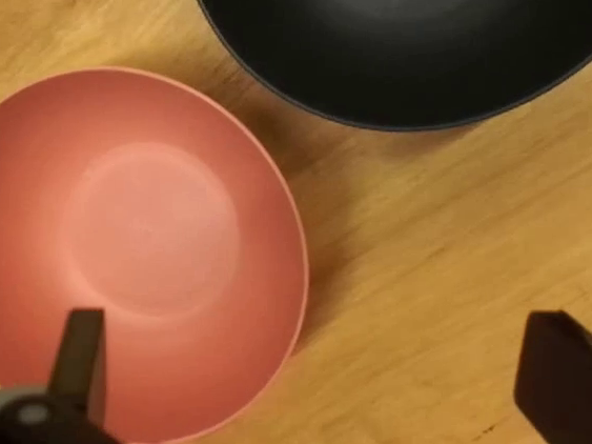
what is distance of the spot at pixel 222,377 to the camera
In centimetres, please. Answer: 36.7 centimetres
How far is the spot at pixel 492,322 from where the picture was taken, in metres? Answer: 0.381 metres
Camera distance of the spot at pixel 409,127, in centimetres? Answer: 30.1 centimetres
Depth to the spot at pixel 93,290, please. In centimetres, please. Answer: 40.0 centimetres
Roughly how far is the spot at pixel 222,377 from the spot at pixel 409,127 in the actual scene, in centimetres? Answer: 14.9 centimetres
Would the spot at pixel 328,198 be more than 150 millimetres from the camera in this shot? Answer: Yes
